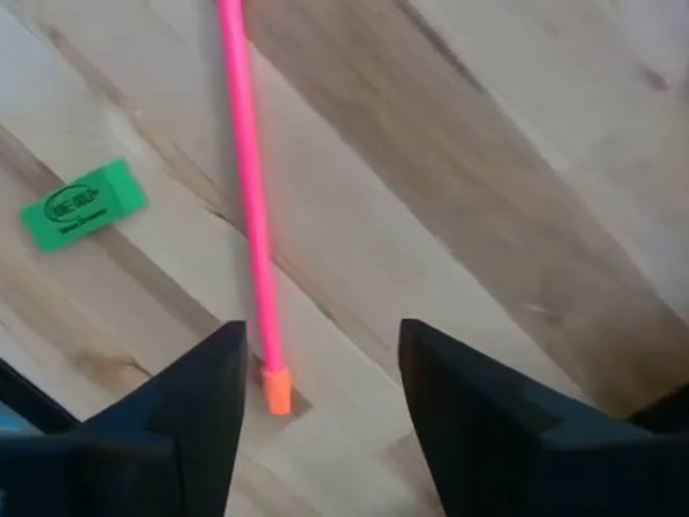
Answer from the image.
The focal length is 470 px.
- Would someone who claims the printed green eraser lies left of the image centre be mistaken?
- No
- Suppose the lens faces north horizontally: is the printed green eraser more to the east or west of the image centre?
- West
